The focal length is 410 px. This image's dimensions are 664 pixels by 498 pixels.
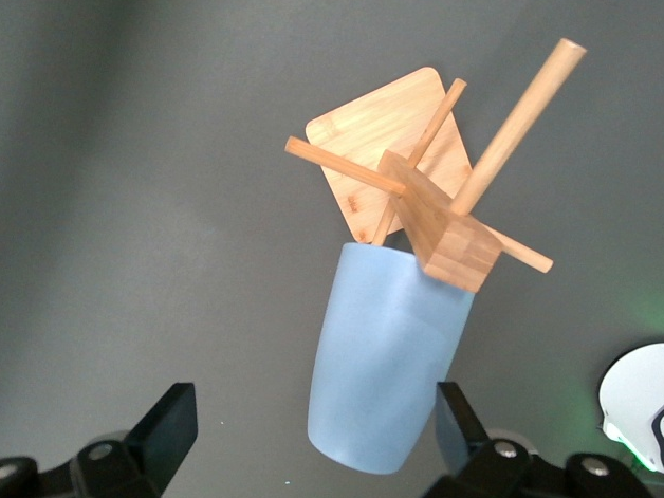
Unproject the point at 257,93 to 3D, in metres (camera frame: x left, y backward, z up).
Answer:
(0.085, -0.469, 0.178)

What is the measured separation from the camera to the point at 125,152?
1.629 ft

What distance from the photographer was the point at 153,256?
0.54 metres

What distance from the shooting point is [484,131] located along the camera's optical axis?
472mm

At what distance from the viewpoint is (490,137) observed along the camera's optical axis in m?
0.47

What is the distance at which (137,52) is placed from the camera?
0.46 m

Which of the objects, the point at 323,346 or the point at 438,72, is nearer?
the point at 323,346

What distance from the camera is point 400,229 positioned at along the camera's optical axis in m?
0.51

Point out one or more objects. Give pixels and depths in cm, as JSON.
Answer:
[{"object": "cup", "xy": [387, 351], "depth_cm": 19.5}]

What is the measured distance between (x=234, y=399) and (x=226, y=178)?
1.080 ft

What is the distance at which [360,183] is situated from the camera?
49.1 cm

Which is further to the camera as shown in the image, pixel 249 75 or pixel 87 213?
pixel 87 213

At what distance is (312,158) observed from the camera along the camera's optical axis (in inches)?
9.72

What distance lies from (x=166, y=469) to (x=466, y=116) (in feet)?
1.50

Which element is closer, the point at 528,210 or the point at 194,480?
the point at 528,210

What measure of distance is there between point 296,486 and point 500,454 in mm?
657

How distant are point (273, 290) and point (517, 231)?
0.32m

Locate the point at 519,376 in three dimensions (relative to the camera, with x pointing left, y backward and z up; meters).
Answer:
(-0.267, -0.575, -0.182)
